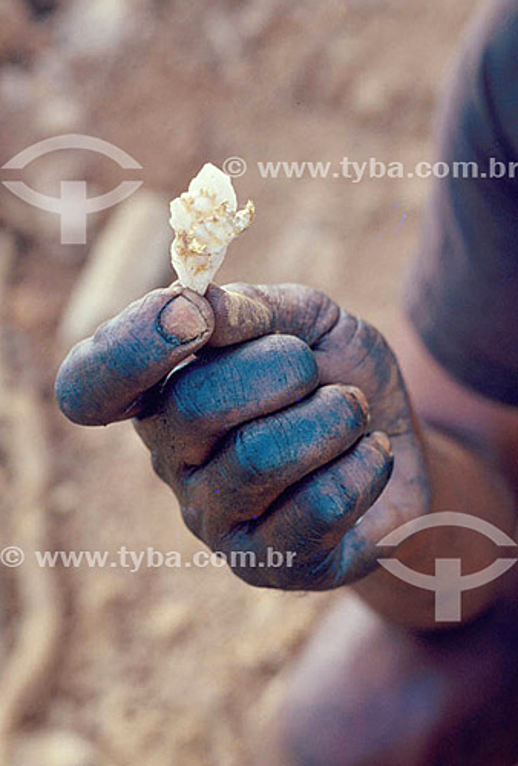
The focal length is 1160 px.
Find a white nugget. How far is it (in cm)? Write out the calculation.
Location: (206, 227)
Edges: (190, 287), (219, 170)
Span in the image = √((219 − 190)² + (287 − 170)²) = 121 px
Real span ≈ 3.7 cm
Distance = focal length × real span ÷ span in the image = 1160 × 3.7 ÷ 121 = 35.5 cm
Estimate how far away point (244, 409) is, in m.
0.350
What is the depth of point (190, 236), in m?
0.361
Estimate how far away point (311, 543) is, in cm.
36.1
